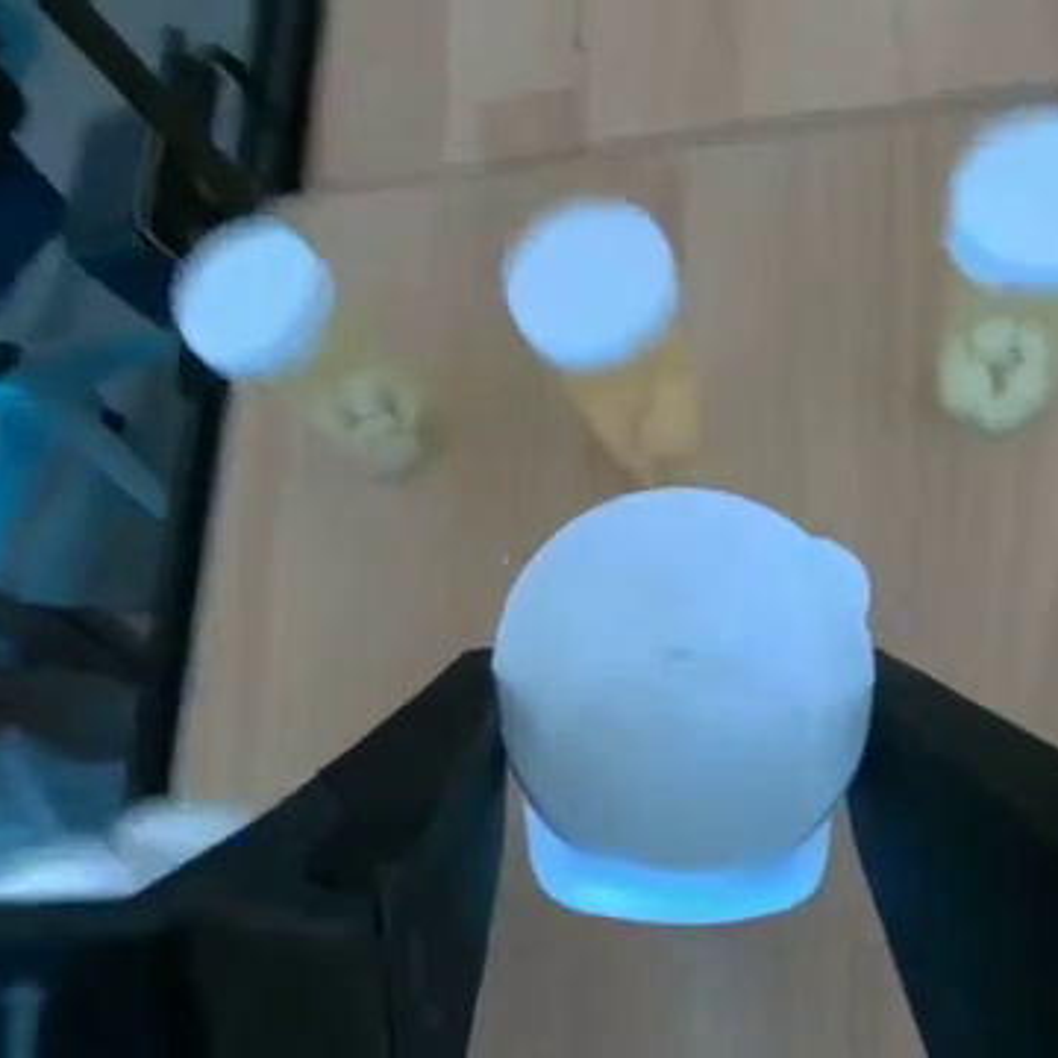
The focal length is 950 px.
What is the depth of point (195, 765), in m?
0.205
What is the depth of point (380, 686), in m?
0.202
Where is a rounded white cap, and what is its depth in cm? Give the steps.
Pixel: (683, 706)
Endpoints: (683, 489), (683, 921)
Size in the image = 921 - 489 = 432 px
Physical size ≈ 4.4 cm
Distance from the camera = focal length · physical size / size in the image = 950 · 4.4 / 432 = 9.7 cm
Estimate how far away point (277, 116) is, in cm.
31.5
